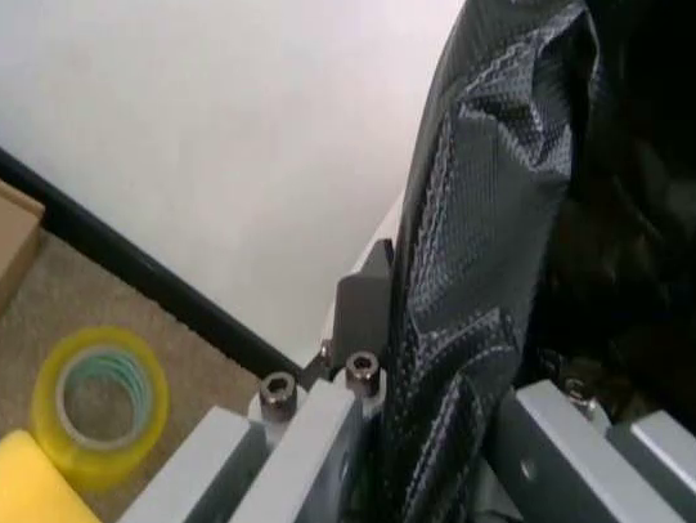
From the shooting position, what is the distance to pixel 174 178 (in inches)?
17.87

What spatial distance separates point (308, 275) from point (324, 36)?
0.21 meters

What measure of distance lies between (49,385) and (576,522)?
18.20 inches

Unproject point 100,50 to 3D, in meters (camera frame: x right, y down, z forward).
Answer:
(-0.230, -0.147, 0.393)

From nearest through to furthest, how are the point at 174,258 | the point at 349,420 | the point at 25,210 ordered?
the point at 349,420, the point at 25,210, the point at 174,258

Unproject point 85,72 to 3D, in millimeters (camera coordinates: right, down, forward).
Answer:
(-251, -135, 405)

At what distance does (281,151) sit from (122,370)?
25.0 centimetres

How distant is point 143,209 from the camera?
477 millimetres

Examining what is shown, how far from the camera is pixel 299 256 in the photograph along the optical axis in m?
0.49

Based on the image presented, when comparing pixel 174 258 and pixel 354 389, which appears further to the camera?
pixel 174 258

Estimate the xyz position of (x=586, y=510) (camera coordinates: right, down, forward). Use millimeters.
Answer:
(38, 30, 64)

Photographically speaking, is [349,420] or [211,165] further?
[211,165]

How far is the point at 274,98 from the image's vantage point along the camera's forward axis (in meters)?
0.40

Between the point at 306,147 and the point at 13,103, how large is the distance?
0.30 metres

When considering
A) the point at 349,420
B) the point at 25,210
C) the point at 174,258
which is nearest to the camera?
the point at 349,420

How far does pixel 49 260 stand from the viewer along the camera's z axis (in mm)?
484

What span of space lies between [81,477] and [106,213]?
216 mm

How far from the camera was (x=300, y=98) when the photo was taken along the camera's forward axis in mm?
398

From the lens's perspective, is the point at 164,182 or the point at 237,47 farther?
the point at 164,182

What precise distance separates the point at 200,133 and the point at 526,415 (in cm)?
41.0

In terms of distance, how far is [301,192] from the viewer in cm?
44.8

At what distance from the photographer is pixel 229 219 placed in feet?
1.56

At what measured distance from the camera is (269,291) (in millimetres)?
523
